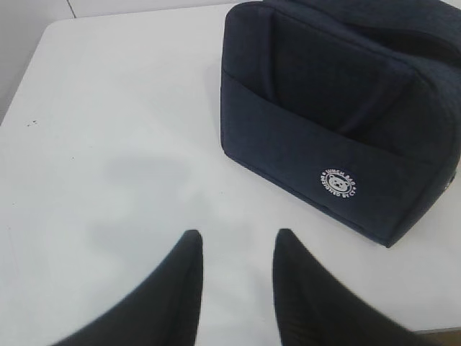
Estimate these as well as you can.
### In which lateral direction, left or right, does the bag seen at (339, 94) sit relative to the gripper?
right

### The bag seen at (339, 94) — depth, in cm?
27.0

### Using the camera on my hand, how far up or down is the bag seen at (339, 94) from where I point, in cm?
up: 2.3

